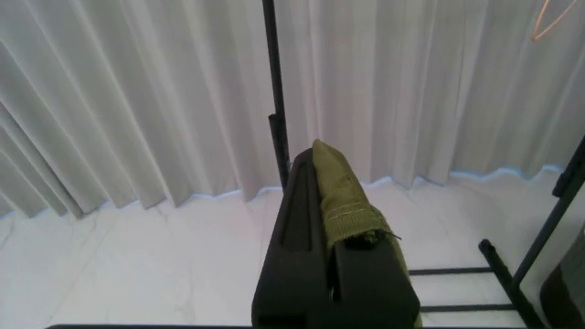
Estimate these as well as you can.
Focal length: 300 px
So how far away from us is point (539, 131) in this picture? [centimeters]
Looks like 133.7cm.

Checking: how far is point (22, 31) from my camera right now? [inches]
43.7in or so.

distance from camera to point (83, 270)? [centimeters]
Point (83, 270) sits about 128.9cm away.

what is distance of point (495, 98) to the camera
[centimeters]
Point (495, 98) sits about 126.7cm away.

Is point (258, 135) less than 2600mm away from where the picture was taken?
yep

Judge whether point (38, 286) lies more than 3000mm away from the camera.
nope

